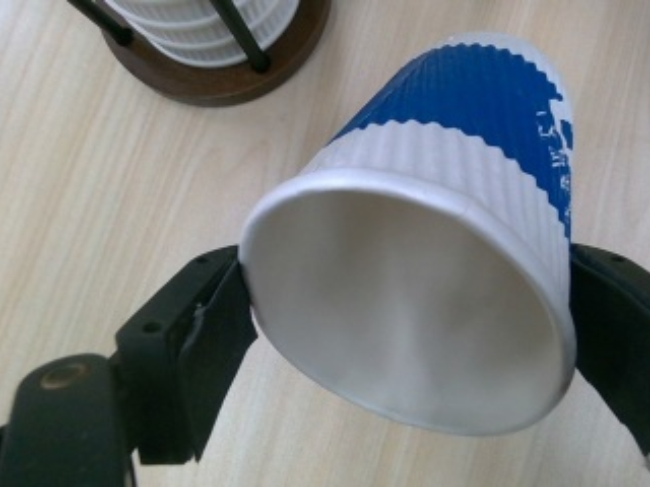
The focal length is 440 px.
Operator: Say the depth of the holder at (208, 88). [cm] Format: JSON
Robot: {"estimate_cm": 19.5}
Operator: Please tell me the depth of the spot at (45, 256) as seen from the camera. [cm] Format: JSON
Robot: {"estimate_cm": 21.1}
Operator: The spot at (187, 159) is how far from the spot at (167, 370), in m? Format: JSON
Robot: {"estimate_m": 0.155}
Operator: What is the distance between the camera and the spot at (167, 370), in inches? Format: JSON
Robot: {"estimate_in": 2.6}
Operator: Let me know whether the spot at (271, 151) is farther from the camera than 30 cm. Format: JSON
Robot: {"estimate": false}
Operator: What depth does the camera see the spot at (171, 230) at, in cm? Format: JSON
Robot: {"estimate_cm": 20.5}
